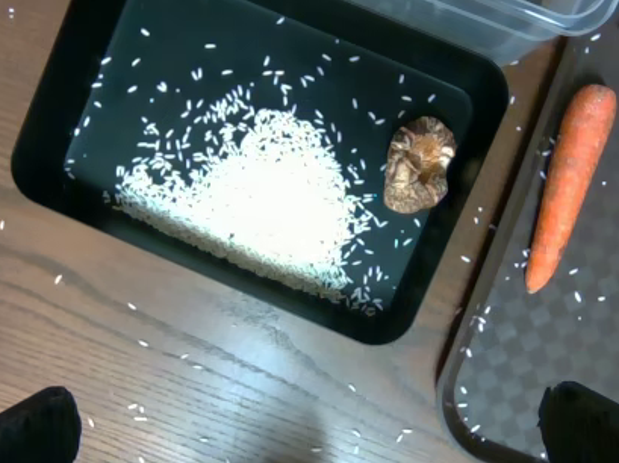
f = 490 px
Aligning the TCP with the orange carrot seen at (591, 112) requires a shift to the right.
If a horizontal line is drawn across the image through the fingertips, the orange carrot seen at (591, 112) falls above it.
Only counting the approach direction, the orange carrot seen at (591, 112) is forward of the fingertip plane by 232 mm.
